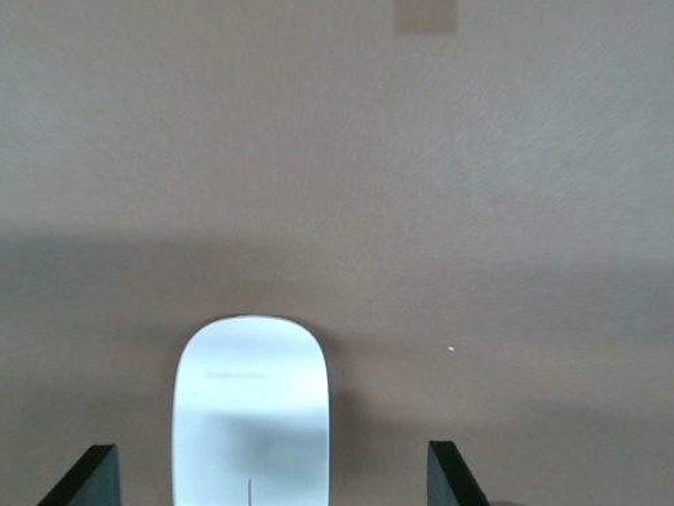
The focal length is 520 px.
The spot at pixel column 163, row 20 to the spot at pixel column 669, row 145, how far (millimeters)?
around 200 mm

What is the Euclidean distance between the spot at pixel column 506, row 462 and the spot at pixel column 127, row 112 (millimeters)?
around 205 mm

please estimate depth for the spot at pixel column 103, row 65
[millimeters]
around 194 mm

